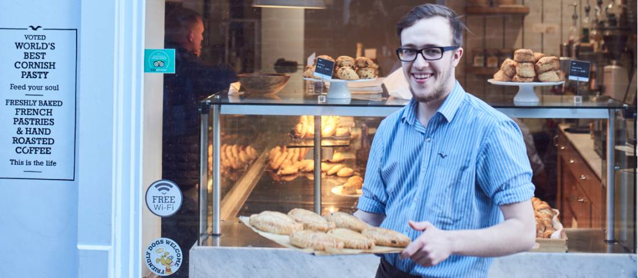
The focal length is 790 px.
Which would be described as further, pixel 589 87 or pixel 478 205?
pixel 589 87

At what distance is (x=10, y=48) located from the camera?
356 cm

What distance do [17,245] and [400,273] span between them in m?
2.10

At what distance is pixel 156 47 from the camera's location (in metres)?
3.53

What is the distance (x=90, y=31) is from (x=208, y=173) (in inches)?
32.0

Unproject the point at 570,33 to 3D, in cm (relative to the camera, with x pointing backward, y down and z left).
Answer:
(-395, -53, -126)

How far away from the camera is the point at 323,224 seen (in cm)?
240

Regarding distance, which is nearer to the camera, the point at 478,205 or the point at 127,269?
the point at 478,205

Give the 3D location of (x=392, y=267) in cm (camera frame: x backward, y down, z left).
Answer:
(-235, 38, -22)

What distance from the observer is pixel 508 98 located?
3.61m

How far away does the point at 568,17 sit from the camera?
12.5 feet

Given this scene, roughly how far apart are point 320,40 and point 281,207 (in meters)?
0.84

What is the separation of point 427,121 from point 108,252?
180 cm

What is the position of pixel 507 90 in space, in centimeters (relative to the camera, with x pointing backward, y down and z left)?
(-369, -23, -89)

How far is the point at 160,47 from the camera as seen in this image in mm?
3535

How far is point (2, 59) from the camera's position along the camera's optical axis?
11.7 feet

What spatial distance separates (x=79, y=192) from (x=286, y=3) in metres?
1.33

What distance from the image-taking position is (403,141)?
2.37m

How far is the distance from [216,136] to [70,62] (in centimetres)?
73

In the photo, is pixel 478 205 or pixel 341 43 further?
pixel 341 43

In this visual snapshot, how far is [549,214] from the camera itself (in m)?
3.60
